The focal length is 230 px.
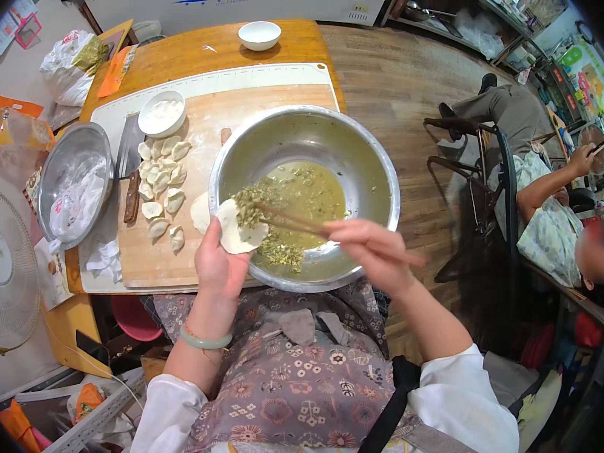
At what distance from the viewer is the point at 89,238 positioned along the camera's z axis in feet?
1.461

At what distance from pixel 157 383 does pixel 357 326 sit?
1.244 feet

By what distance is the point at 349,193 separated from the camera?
0.511m

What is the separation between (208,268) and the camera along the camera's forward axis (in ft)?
0.874

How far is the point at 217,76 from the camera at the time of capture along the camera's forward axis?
54.3 centimetres

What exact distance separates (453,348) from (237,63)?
2.742ft

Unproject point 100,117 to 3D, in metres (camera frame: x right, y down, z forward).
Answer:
(-0.653, -0.353, 0.478)

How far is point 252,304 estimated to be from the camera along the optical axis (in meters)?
0.448

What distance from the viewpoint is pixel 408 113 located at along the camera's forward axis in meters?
1.247

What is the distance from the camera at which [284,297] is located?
47.1 cm

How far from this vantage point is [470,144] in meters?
1.295

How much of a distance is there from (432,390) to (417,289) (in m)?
0.136

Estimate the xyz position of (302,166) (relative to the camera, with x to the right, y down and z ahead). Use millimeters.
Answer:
(3, -137, 515)

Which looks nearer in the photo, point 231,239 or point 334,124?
point 231,239

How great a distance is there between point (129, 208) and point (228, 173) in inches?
10.82

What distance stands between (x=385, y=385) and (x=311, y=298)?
0.875 feet

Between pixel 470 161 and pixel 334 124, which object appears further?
pixel 470 161

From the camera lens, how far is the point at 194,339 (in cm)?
25.7

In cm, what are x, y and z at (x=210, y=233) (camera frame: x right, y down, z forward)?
(-12.1, 1.0, 29.1)

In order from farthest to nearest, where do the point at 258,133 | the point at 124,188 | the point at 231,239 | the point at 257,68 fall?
the point at 257,68 > the point at 124,188 > the point at 258,133 > the point at 231,239

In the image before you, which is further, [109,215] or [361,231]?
[109,215]

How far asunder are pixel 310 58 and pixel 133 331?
3.762 ft

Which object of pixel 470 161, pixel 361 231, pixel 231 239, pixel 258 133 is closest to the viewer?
pixel 361 231
